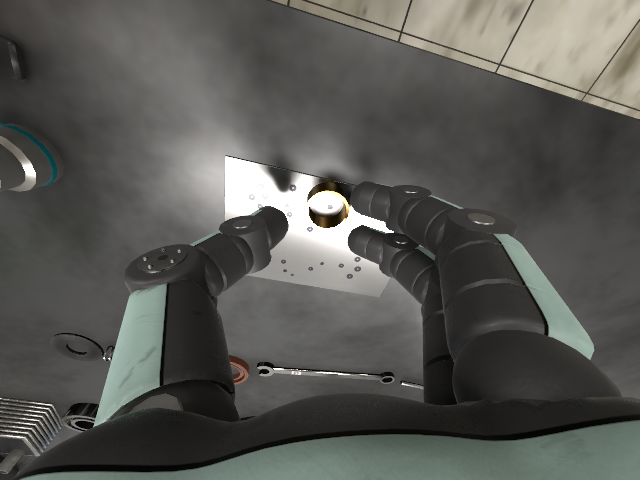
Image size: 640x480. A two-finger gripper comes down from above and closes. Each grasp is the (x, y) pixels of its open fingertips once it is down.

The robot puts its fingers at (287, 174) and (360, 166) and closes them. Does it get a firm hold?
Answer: No

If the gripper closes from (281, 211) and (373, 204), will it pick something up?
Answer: Yes

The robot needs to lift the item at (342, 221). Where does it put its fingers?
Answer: [[293, 206], [360, 199]]

